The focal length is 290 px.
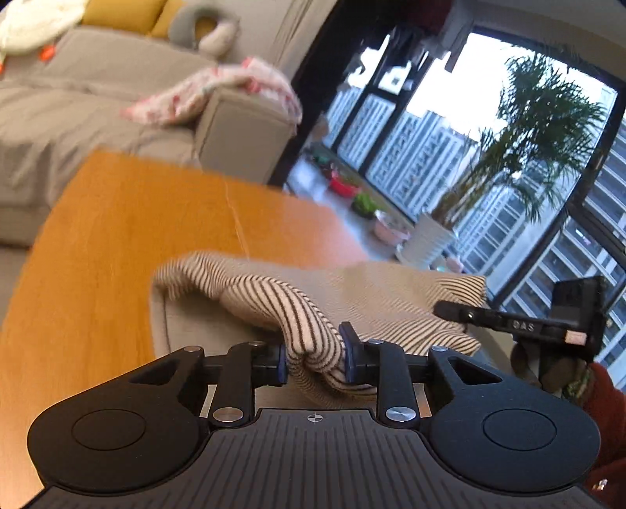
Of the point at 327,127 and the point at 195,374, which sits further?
the point at 327,127

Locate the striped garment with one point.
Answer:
(352, 302)

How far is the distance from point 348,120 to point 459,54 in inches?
74.38

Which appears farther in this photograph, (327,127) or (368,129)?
(368,129)

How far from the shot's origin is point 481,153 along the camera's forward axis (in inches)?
66.81

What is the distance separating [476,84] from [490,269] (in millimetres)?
1565

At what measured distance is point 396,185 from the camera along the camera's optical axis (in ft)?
9.369

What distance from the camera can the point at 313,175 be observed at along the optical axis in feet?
9.789

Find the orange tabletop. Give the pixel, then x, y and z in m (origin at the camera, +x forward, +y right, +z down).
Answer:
(117, 235), at (0.277, -0.220, -0.027)

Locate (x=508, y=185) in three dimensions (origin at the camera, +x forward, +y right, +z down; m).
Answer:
(1.619, 1.319, -0.505)

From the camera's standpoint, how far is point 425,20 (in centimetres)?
139.1

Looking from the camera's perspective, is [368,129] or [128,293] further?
[368,129]

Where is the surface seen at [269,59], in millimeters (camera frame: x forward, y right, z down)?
(1026, -184, -851)

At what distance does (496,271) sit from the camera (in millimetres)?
1979

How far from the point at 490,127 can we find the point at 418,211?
1133 millimetres

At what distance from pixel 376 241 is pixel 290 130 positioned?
1.603 m

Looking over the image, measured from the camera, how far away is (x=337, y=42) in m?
1.033

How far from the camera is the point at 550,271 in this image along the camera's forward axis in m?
1.607

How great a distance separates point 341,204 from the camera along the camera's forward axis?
8.480ft
